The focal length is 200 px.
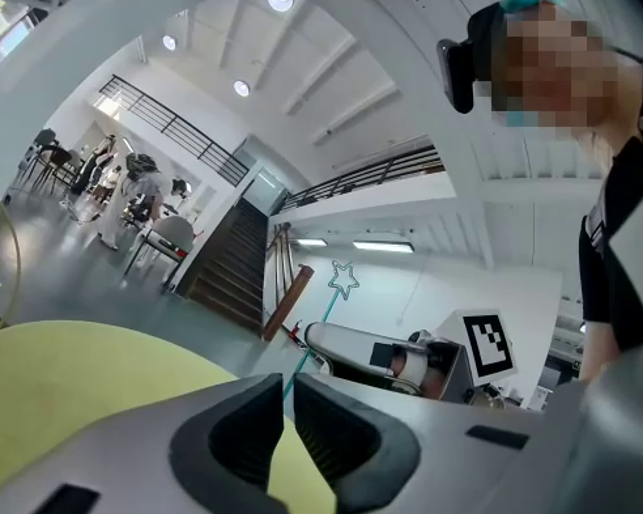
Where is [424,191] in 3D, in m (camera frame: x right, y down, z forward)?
(1.146, -0.732, 2.115)

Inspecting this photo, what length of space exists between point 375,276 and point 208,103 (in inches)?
277.02

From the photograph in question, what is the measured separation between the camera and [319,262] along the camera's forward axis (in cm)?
497.3

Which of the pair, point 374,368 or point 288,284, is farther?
point 288,284

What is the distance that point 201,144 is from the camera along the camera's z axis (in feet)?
16.347

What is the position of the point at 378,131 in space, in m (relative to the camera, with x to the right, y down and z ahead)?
(1.701, -3.585, 5.276)

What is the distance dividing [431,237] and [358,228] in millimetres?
1360

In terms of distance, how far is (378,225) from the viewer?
11.217ft

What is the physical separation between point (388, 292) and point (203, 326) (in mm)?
2775

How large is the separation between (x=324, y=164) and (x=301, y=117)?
189.8 centimetres

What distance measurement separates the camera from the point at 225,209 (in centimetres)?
217.5

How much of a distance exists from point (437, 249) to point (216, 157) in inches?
244.52

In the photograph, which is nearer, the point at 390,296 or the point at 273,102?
the point at 390,296

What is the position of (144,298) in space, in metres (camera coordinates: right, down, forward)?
(-1.516, 0.334, 1.264)

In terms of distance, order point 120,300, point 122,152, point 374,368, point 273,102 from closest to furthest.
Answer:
point 374,368
point 120,300
point 122,152
point 273,102

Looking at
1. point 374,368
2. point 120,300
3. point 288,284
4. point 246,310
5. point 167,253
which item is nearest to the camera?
point 374,368

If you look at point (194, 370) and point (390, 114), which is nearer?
point (194, 370)

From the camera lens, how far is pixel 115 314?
81.1cm

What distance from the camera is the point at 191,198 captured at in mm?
4922

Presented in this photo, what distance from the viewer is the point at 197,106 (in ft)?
15.487

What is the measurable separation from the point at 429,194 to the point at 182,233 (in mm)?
2531

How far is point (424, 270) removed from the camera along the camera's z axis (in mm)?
3020

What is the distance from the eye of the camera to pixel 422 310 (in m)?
2.660
